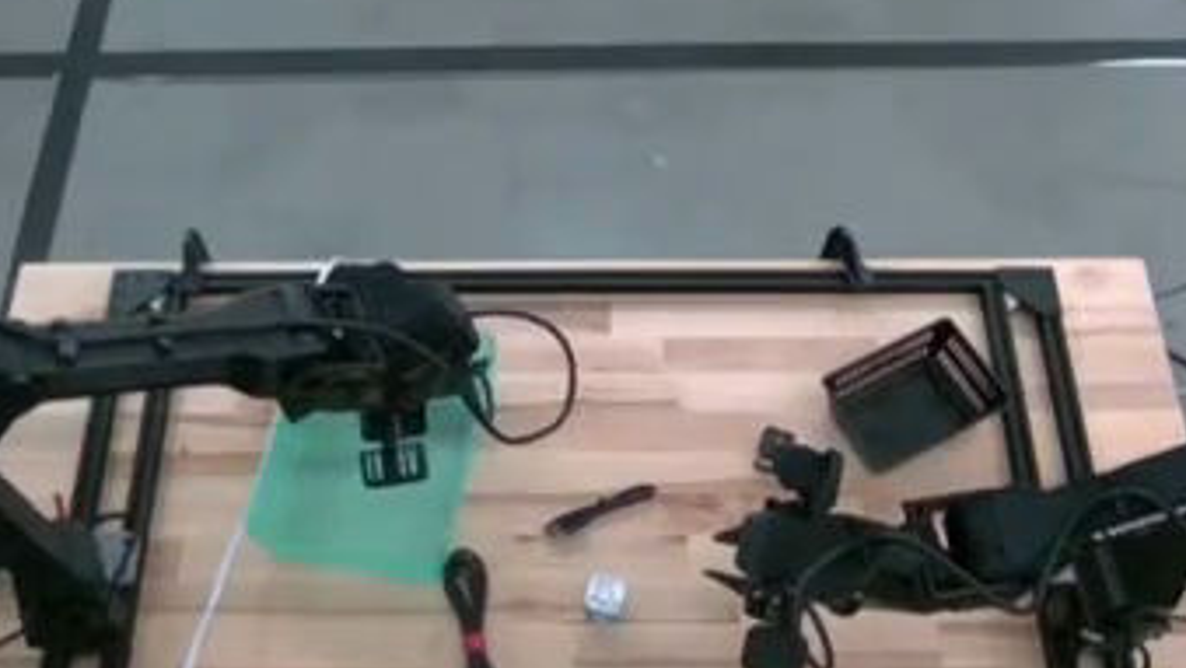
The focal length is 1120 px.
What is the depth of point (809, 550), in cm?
78.2
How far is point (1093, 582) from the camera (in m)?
0.913
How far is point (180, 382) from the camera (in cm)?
74.2
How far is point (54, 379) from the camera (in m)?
0.685
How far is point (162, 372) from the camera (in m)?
0.725
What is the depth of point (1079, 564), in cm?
92.5
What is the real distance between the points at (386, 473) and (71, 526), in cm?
26.0
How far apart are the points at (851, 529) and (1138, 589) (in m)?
0.288
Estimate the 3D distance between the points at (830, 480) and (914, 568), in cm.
14.9
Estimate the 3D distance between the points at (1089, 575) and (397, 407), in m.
0.591
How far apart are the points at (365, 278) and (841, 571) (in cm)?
45.2
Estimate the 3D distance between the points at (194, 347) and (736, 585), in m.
0.467
